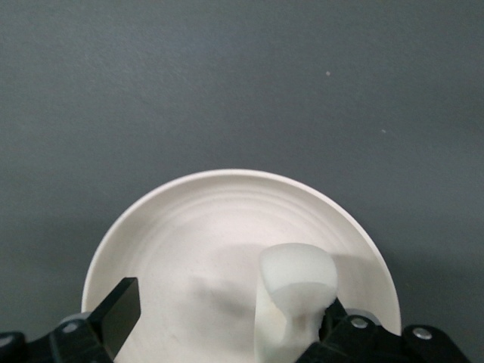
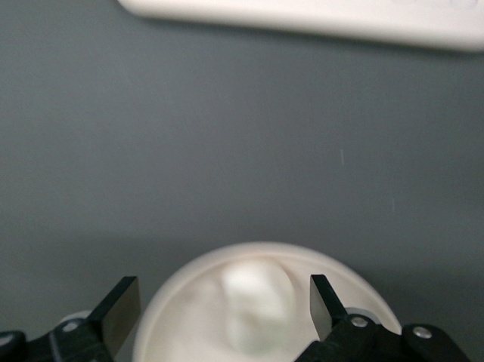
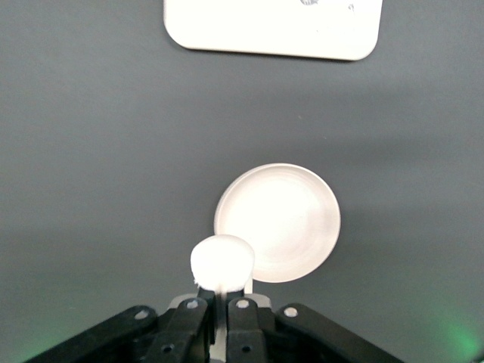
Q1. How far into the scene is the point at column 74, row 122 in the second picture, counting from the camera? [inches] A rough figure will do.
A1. 10

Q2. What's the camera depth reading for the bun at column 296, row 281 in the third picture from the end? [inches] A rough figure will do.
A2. 5

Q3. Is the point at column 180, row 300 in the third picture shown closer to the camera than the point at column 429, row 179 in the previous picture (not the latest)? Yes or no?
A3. Yes

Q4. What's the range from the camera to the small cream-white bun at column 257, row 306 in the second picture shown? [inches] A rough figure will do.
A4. 9

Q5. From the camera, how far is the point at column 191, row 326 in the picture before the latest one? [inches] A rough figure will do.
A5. 9

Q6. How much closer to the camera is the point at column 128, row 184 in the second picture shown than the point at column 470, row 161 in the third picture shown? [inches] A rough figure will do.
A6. 10

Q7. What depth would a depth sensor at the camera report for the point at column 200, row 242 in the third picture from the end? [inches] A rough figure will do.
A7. 8

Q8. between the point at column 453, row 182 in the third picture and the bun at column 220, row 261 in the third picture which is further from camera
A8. point at column 453, row 182 in the third picture

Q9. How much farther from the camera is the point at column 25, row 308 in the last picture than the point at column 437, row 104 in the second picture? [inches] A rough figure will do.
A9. 11

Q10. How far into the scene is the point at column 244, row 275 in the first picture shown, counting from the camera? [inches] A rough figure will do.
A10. 8

